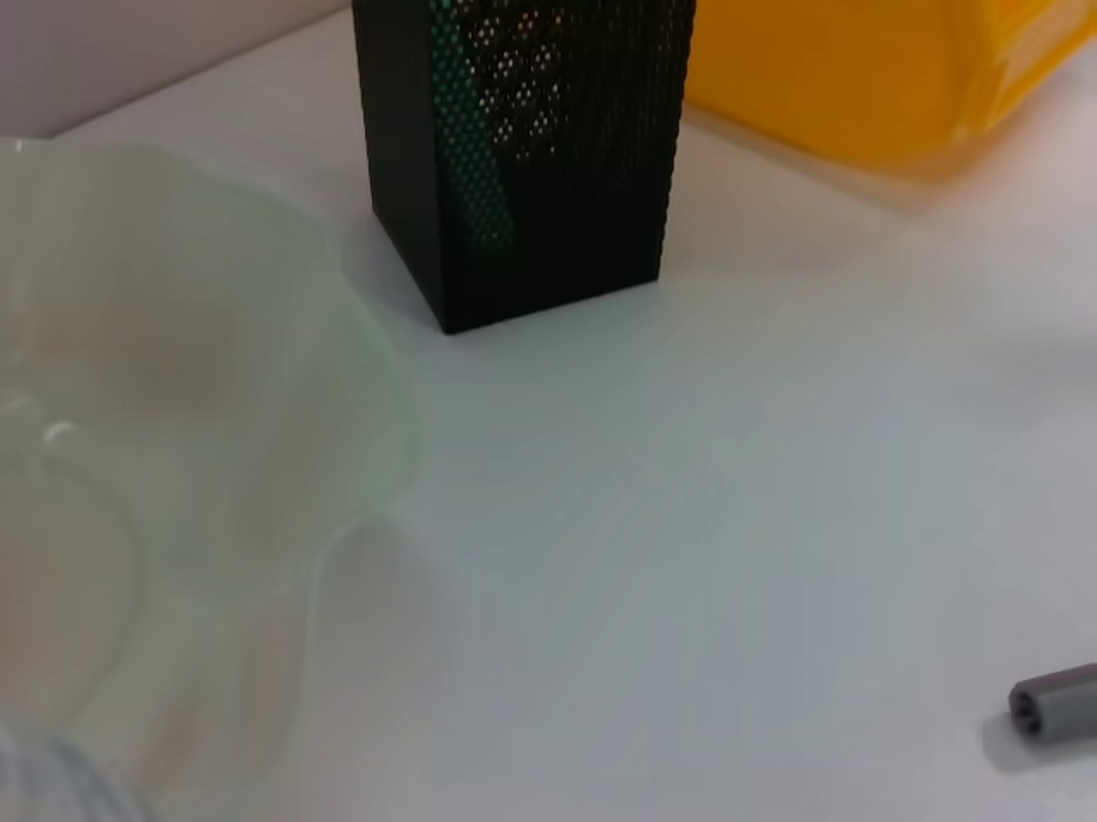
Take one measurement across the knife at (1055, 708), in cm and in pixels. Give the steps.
True size: about 1.3 cm
Opposite edges: (1050, 674), (1061, 741)
Apparent size = sqrt((1061 - 1050)^2 + (741 - 674)^2) = 68 px
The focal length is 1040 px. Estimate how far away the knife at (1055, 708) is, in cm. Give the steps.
Depth = focal length * true size / apparent size = 1040 * 1.3 / 68 = 19.9 cm
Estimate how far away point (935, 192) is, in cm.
35.4
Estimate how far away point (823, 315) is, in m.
0.307
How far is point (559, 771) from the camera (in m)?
0.207
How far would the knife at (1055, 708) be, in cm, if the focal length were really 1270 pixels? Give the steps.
Depth = focal length * true size / apparent size = 1270 * 1.3 / 68 = 24.3 cm
